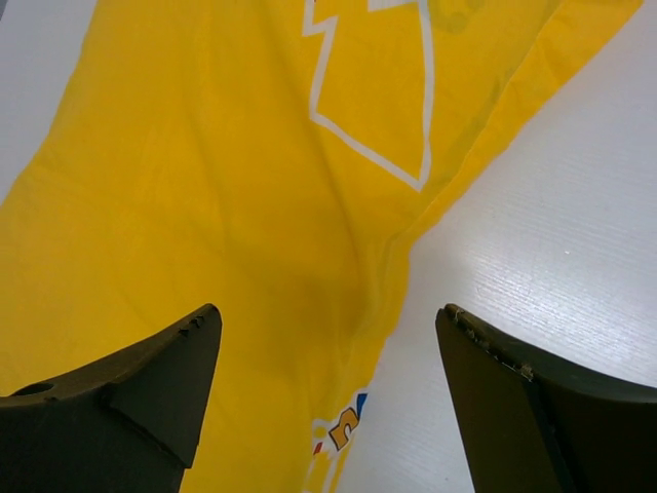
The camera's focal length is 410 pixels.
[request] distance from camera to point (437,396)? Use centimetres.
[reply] about 33.5 cm
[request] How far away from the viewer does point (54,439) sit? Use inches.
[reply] about 2.4 in
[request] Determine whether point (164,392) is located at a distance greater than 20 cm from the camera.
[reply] nope
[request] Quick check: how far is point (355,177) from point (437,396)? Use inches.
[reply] about 7.7 in
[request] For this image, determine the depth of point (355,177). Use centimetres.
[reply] about 26.8 cm
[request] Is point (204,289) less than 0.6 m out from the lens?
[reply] yep
